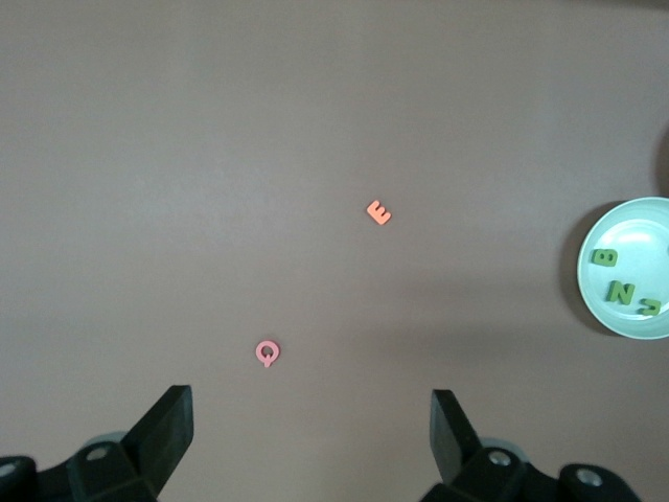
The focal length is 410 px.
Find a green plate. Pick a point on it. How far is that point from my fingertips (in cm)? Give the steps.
Where the fingertips would meet: pixel (312, 408), depth ≈ 16.4 cm
Green plate: pixel (623, 256), depth ≈ 57.9 cm
Ahead = object depth - fingertip depth = 57.9 - 16.4 = 41.5 cm
Right of the fingertips ≈ 42.2 cm
Down from the fingertips ≈ -6.0 cm
Distance = sqrt(ahead^2 + right^2 + down^2) = sqrt(41.5^2 + 42.2^2 + (-6.0)^2) = 59.5 cm
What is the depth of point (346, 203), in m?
0.583
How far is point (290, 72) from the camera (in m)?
0.575
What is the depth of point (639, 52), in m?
0.571
